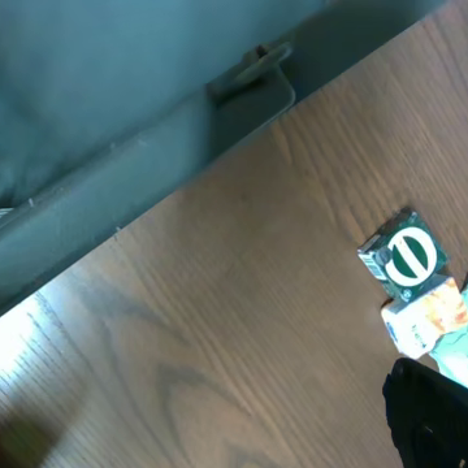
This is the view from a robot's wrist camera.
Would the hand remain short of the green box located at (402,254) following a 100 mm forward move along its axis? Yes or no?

Yes

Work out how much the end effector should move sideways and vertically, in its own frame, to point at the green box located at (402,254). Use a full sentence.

The alignment correction needed for the green box located at (402,254) in the end effector's frame is 212 mm to the right and 119 mm down.

